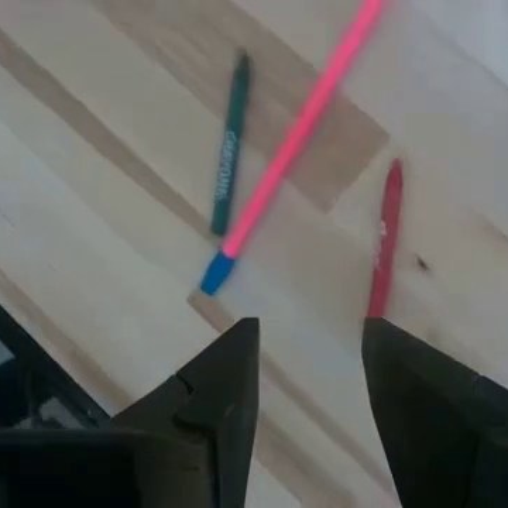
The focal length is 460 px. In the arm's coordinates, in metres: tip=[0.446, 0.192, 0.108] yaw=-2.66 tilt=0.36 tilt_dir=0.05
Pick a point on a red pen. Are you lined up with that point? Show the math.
Red pen: pixel (385, 240)
Spot straight below the gripper: (369, 247)
Gap right in the picture ≈ 0.008 m
Gap up in the picture ≈ 0.004 m
Picture right, in the arm's axes = (cos(yaw), sin(yaw)) = (cos(-2.66), sin(-2.66)) = (-0.886, -0.463)
Picture up, in the arm's axes = (-sin(yaw), cos(yaw)) = (0.463, -0.886)
Move = gap right * picture right + gap up * picture up = 0.008 * (-0.886, -0.463) + 0.004 * (0.463, -0.886) = (-0.005, -0.007) m
New position = tip + move = (0.446, 0.192) + (-0.005, -0.007) = (0.441, 0.185) m
Length of the move = sqrt((-0.005)^2 + (-0.007)^2) = 0.009 m
Lined up (within 0.02 m)? 0.009 < 0.02, so yes
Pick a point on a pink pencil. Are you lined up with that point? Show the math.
Pink pencil: pixel (297, 141)
Spot straight below the gripper: (369, 247)
Gap right in the picture ≈ -0.035 m
Gap up in the picture ≈ 0.049 m
Picture right, in the arm's axes = (cos(yaw), sin(yaw)) = (cos(-2.66), sin(-2.66)) = (-0.886, -0.463)
Picture up, in the arm's axes = (-sin(yaw), cos(yaw)) = (0.463, -0.886)
Move = gap right * picture right + gap up * picture up = -0.035 * (-0.886, -0.463) + 0.049 * (0.463, -0.886) = (0.054, -0.027) m
New position = tip + move = (0.446, 0.192) + (0.054, -0.027) = (0.500, 0.165) m
Length of the move = sqrt(0.054^2 + (-0.027)^2) = 0.060 m
Lined up (within 0.02 m)? 0.060 >= 0.02, so no
